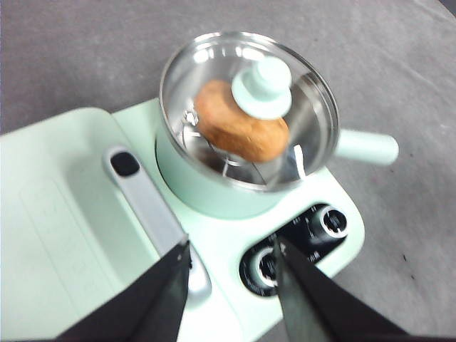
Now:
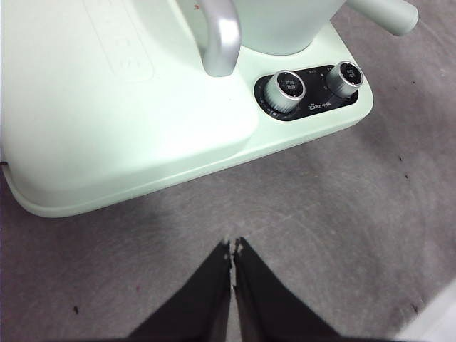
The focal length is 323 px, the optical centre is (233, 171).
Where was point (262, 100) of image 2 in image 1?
[249, 280]
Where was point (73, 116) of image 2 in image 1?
out of view
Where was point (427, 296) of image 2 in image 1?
out of view
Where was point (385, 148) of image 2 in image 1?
[387, 250]
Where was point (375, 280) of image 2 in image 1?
out of view
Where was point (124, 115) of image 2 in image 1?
out of view
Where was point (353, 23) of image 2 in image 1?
[339, 105]
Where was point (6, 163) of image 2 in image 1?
out of view
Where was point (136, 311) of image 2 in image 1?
out of view
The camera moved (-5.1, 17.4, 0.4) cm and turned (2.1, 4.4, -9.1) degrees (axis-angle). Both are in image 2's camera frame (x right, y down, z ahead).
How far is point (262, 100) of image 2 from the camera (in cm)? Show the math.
In image 1: (249, 280)
Lens distortion: small
Corrected for the turn = (249, 280) rotated by (-2.1, -4.4, 9.1) degrees = (206, 293)
Shift in y = 293 − 100 = 193 px
Pixels from centre = 293 − 171 = 122 px
Depth = (focal length × move down − pixels from centre × move ahead) ÷ shift = (323 × 17.4 − 122 × 0.4) ÷ 193 = (5620.2 − 48.8) ÷ 193 = 5571.4 ÷ 193 = 28.9 cm
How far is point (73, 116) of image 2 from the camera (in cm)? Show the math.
In image 1: out of view, so can't triangulate
Estimated depth ≈ 18.8 cm
